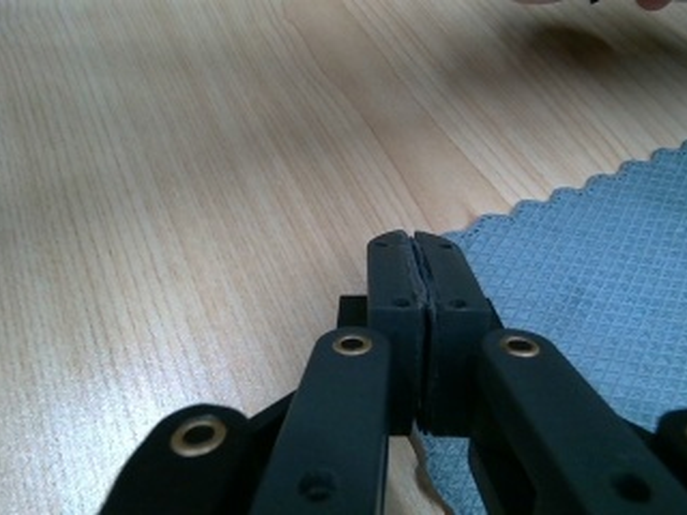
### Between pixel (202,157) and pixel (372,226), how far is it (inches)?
Roughly 2.0 in in a straight line.

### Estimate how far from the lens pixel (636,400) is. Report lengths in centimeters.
About 10.3 cm.

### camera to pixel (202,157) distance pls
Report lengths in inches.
I'd estimate 5.2 in.

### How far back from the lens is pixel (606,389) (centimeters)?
Around 10.5 cm.

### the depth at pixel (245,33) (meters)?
Roughly 0.160 m from the viewpoint.

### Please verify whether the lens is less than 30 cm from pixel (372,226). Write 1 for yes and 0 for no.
1

